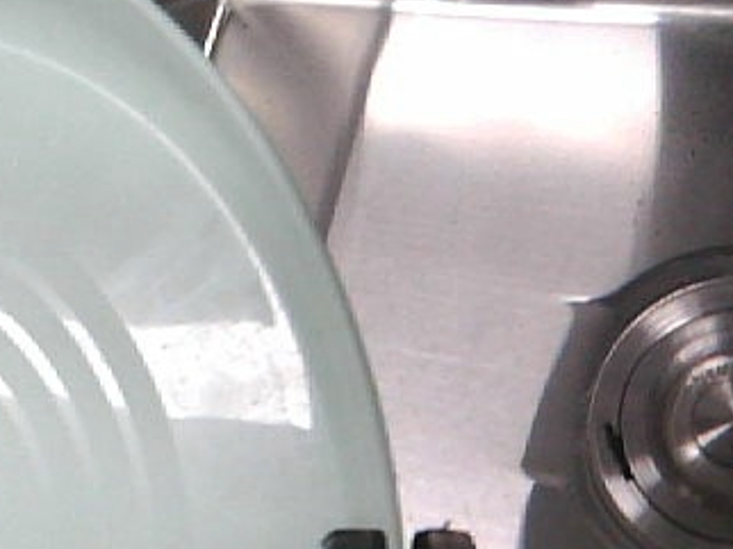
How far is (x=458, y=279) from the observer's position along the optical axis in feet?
1.593

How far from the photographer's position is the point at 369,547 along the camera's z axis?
4.31 inches

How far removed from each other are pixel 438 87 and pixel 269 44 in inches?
3.59

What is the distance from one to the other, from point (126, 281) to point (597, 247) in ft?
1.078

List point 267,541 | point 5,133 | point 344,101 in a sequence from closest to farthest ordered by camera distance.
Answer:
point 267,541, point 5,133, point 344,101

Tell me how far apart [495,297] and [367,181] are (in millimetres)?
86

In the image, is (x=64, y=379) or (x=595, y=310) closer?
(x=64, y=379)

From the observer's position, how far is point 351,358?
0.450ft

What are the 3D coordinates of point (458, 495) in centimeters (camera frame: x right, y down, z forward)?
(3.7, 9.0, 45.4)

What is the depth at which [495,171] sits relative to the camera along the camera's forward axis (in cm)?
49.4

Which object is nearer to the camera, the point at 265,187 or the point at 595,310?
the point at 265,187

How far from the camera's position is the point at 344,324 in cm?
13.8

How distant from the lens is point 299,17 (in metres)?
0.552

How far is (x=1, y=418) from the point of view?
0.165 m

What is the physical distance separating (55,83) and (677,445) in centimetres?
31.9

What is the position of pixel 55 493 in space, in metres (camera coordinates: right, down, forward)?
(-0.044, 0.031, 0.160)

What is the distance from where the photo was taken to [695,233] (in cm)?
45.0

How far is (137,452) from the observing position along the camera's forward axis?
0.157 metres

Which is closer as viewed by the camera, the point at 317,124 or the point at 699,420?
the point at 699,420

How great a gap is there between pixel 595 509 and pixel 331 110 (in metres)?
0.223

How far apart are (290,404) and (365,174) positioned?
14.68 inches

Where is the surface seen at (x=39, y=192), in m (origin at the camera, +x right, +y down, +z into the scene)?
(-0.048, -0.012, 0.169)

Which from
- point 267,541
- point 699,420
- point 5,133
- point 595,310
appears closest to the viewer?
point 267,541
